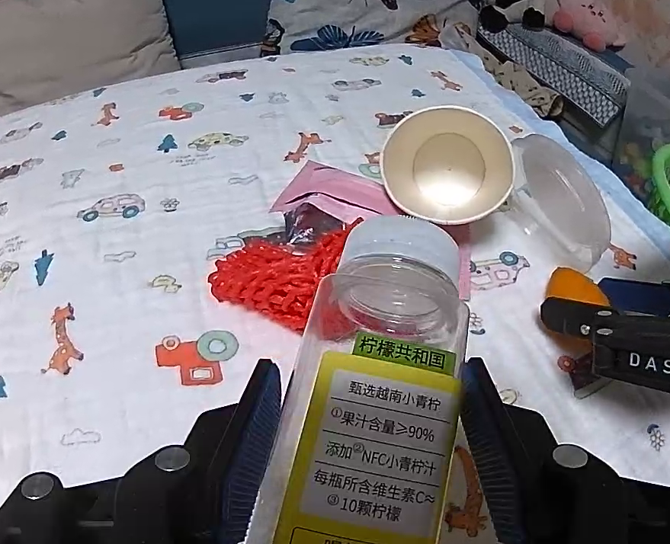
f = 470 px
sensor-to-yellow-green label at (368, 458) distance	0.092 m
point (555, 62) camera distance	1.034 m
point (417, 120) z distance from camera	0.250 m
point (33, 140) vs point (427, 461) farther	point (33, 140)
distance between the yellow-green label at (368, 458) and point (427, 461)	0.013 m
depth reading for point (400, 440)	0.095 m
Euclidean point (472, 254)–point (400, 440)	0.218 m
